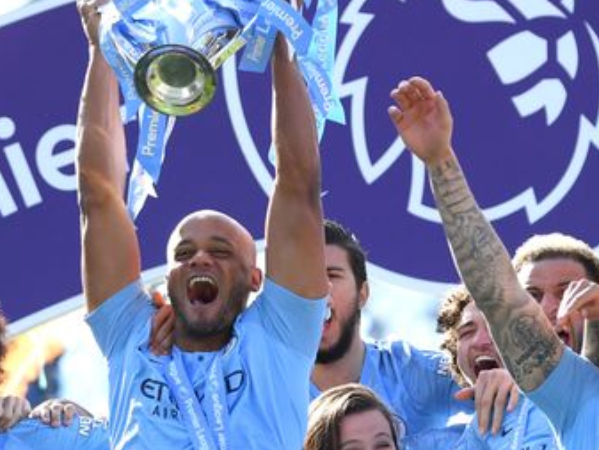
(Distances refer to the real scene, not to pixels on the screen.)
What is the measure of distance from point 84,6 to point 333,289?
6.26 feet

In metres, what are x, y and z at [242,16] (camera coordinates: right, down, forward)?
(-0.11, -0.39, 9.20)

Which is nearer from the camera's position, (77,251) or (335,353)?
(335,353)

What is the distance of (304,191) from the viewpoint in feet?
30.4

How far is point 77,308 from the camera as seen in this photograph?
13.7 meters

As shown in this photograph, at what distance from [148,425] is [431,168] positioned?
1113mm

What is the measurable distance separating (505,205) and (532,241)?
7.13ft

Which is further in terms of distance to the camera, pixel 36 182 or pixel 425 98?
pixel 36 182

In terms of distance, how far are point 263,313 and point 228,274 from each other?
11 cm

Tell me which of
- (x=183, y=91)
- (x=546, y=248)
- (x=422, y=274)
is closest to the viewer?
(x=183, y=91)

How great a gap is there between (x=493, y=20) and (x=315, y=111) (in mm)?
4391

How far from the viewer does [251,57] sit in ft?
30.4

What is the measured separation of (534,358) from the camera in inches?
387

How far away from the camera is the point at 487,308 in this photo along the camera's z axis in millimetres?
9929

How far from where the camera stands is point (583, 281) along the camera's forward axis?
10243 millimetres

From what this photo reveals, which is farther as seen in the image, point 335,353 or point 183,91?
point 335,353

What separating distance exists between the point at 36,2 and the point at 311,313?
15.7ft

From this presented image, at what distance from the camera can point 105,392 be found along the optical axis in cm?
1362

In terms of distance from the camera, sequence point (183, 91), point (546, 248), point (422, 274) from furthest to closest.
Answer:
1. point (422, 274)
2. point (546, 248)
3. point (183, 91)

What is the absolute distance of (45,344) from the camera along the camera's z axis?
13763mm

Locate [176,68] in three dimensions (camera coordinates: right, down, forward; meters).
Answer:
(-0.22, -0.28, 8.73)

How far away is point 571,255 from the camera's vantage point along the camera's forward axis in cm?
1099

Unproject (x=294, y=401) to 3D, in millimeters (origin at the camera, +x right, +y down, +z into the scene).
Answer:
(-10, 336, 9341)
